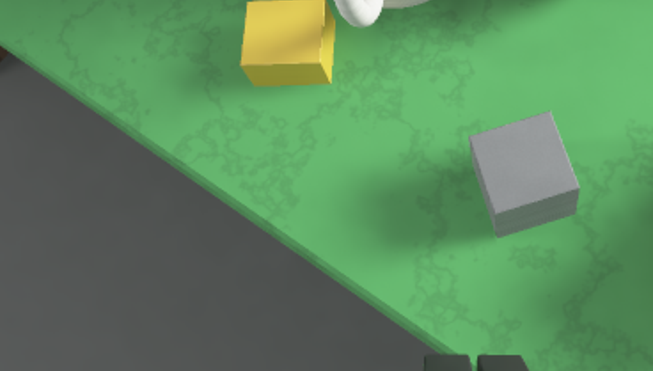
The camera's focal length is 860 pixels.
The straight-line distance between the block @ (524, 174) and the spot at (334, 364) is 0.73 m.
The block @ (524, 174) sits 0.31 m from the camera.
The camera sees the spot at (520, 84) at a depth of 0.35 m.
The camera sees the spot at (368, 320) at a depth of 1.01 m.
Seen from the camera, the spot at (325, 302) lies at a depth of 1.03 m.
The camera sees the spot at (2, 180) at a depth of 1.19 m.
